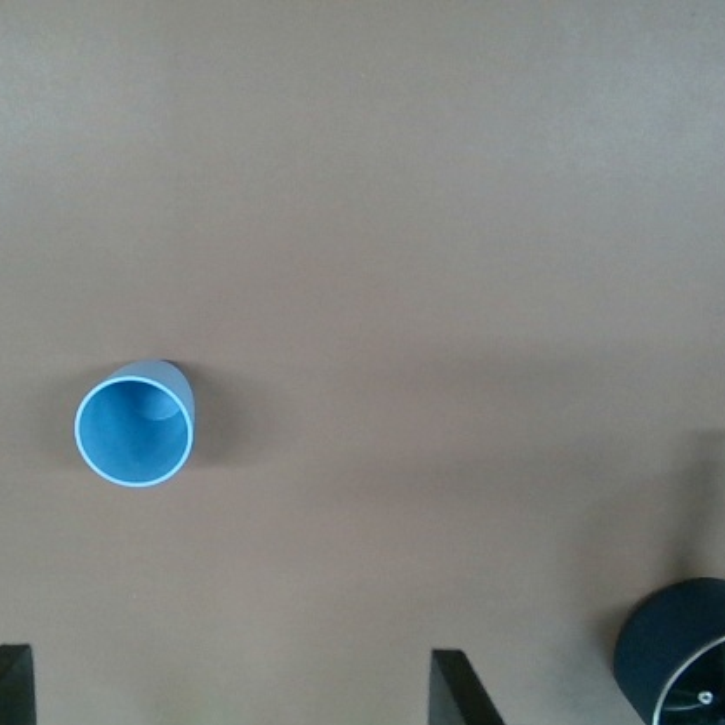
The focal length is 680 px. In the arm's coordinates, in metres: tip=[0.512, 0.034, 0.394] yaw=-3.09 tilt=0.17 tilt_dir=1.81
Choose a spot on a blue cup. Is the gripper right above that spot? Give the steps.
Blue cup: pixel (133, 425)
Spot straight below the gripper: (247, 355)
Offset right in the picture ≈ -0.092 m
Offset up in the picture ≈ -0.050 m
Picture right, in the arm's axes = (cos(yaw), sin(yaw)) = (cos(-3.09), sin(-3.09)) = (-0.999, -0.052)
Picture up, in the arm's axes = (-sin(yaw), cos(yaw)) = (0.052, -0.999)
Move = offset right × picture right + offset up × picture up = -0.092 × (-0.999, -0.052) + (-0.050) × (0.052, -0.999) = (0.089, 0.055) m
New position = tip + move = (0.512, 0.034) + (0.089, 0.055) = (0.601, 0.089) m
Distance to move = √(0.089² + 0.055²) = 0.105 m
Lined up (within 0.02 m)? 0.105 ≥ 0.02, so no
